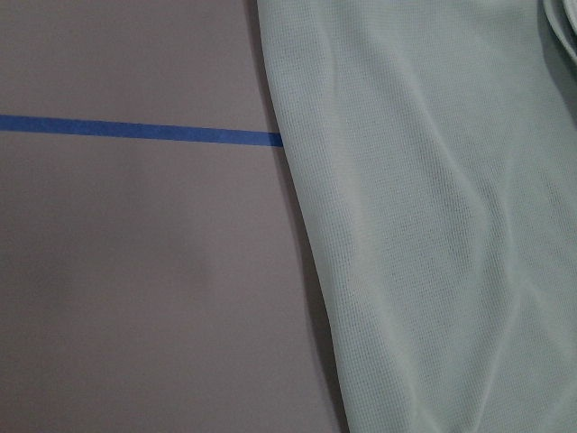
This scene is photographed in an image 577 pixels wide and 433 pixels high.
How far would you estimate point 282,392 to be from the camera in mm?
271

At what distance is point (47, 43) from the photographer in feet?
0.877

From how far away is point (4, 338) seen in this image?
9.36 inches

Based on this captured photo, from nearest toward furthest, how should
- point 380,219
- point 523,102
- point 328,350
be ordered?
point 328,350, point 380,219, point 523,102

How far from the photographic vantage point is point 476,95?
346 millimetres

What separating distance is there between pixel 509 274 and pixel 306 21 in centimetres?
24.7

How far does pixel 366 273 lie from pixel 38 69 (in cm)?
25.1

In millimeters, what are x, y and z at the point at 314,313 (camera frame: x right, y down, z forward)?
(17, 64, 283)

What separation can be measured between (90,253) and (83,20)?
154 mm

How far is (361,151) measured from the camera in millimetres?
309

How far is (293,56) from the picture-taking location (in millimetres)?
307

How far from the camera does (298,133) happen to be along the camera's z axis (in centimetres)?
29.3

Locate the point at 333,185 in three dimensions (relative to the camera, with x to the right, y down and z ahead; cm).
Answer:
(3.1, -2.4, 29.4)

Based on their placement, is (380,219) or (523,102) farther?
(523,102)

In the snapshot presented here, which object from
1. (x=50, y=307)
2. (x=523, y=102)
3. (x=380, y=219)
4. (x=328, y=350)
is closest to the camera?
(x=50, y=307)

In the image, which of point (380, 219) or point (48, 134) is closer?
point (48, 134)

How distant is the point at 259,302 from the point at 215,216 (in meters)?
0.064

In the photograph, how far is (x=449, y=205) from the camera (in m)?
0.320

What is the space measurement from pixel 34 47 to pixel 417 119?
27.1 centimetres

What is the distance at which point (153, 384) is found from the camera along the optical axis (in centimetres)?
25.3

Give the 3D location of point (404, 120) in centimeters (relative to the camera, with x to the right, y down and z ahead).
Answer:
(8.9, -7.6, 32.3)

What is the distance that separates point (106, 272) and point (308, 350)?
5.41 inches

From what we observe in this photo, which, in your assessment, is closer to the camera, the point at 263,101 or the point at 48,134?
the point at 48,134
